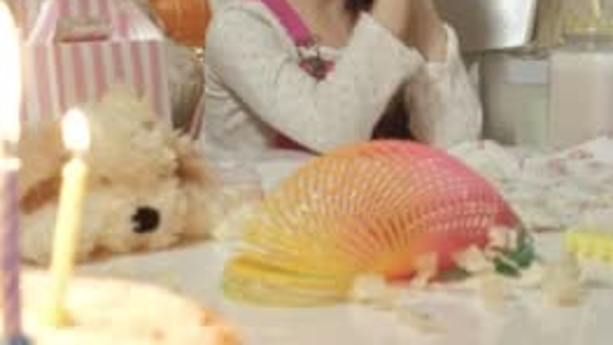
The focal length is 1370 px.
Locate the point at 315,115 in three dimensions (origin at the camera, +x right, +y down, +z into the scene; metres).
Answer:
(0.01, -0.06, 1.46)

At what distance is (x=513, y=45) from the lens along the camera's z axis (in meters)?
2.06

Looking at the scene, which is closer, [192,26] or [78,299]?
[78,299]

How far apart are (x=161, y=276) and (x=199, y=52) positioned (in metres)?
1.08

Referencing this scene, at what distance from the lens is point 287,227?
80 cm

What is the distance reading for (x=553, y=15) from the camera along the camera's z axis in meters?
2.42

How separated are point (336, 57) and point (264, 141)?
13 centimetres

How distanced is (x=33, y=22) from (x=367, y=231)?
576 mm

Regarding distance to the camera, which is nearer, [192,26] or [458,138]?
[458,138]

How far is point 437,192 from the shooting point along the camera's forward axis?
81cm

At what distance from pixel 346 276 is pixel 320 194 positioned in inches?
2.3

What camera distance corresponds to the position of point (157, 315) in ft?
1.54

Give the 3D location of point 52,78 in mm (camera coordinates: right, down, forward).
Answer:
(-215, -80, 1148)

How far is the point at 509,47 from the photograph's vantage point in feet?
6.88

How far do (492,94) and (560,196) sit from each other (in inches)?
45.2

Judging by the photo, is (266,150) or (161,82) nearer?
(161,82)

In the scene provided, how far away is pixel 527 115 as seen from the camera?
2.26 metres

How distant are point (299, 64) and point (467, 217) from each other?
2.54 feet

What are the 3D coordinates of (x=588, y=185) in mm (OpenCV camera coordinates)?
(231, 10, 1129)

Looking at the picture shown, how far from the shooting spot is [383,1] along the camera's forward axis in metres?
1.56

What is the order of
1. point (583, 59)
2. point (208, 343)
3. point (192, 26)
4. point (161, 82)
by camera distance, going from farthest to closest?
point (192, 26) → point (583, 59) → point (161, 82) → point (208, 343)

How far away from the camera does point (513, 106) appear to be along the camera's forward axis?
2.24m

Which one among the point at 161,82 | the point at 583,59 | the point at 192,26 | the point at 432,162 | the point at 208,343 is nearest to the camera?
the point at 208,343
